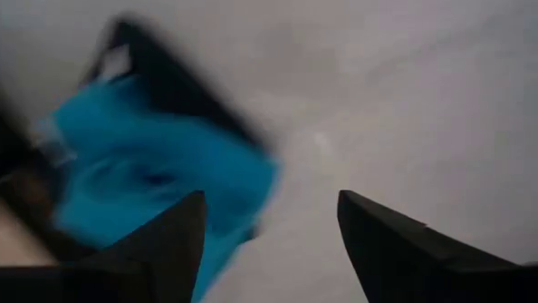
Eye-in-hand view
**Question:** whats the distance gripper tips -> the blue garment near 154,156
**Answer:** Around 126 mm

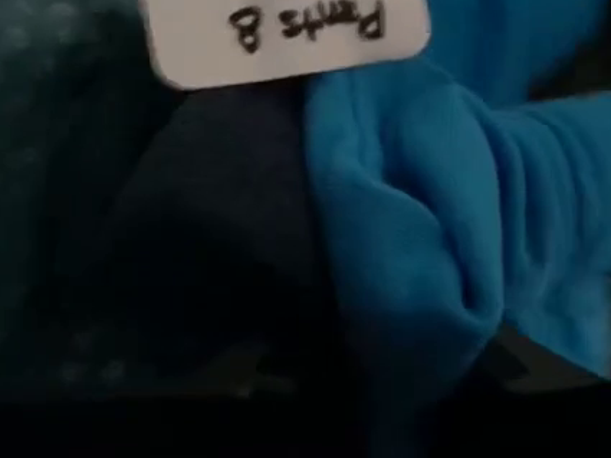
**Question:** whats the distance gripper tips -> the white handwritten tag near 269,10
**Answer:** Around 63 mm

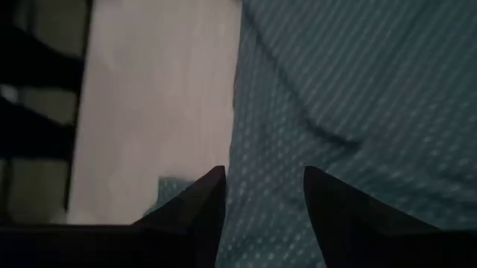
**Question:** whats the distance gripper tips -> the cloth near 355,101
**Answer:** Around 119 mm

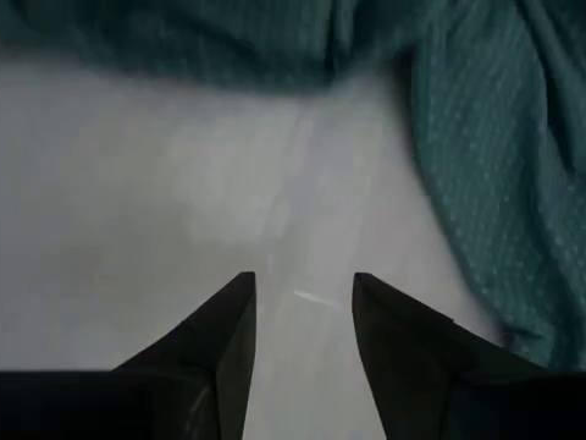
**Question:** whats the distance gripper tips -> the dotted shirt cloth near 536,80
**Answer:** Around 239 mm

